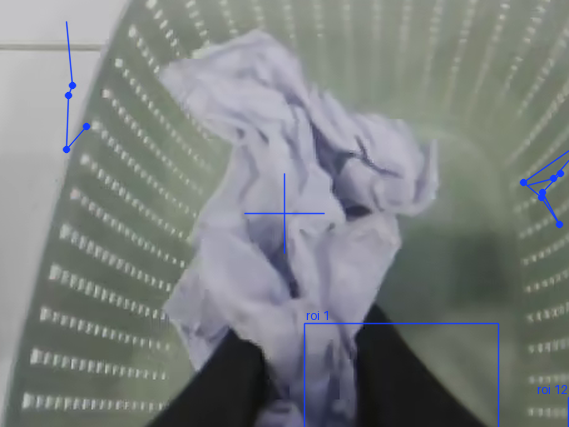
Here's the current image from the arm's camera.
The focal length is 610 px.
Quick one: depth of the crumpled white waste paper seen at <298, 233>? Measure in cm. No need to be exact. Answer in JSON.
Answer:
{"value_cm": 9}
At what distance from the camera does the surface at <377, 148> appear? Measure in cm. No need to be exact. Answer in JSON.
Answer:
{"value_cm": 10}
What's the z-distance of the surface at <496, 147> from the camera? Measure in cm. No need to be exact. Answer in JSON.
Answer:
{"value_cm": 24}
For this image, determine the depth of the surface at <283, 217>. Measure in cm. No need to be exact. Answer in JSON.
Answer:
{"value_cm": 9}
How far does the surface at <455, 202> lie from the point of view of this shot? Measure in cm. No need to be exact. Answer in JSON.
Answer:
{"value_cm": 25}
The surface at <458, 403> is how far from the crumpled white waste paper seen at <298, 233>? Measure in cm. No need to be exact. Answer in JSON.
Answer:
{"value_cm": 3}
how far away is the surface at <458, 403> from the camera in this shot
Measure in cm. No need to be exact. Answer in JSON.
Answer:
{"value_cm": 8}
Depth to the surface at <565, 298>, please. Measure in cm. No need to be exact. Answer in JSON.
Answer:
{"value_cm": 20}
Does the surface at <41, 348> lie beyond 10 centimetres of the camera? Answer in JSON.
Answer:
{"value": true}
